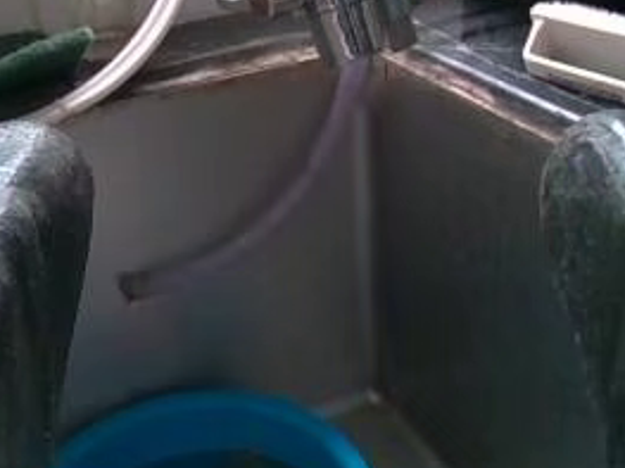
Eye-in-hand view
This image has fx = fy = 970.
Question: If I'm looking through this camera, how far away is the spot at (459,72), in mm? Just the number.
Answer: 396

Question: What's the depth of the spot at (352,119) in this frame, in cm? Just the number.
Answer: 47.1

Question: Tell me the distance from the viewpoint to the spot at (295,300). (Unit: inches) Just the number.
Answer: 20.1

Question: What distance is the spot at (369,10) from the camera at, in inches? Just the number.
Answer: 11.5

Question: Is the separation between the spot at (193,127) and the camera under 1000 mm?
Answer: yep

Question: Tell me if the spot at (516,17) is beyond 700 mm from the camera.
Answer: nope

